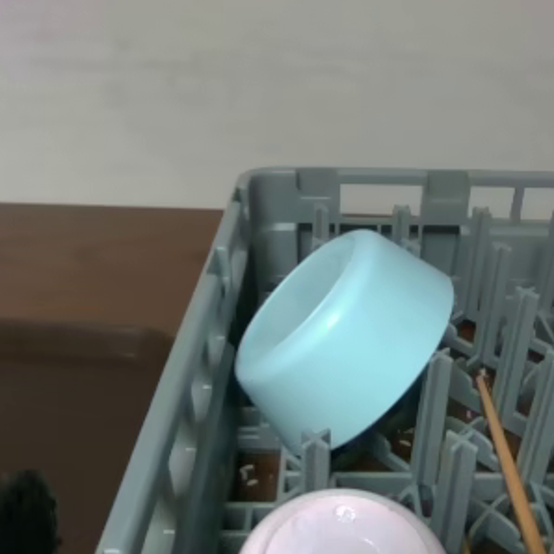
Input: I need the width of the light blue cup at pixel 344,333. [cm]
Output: 10.0 cm
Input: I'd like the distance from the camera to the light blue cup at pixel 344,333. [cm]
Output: 25.0 cm
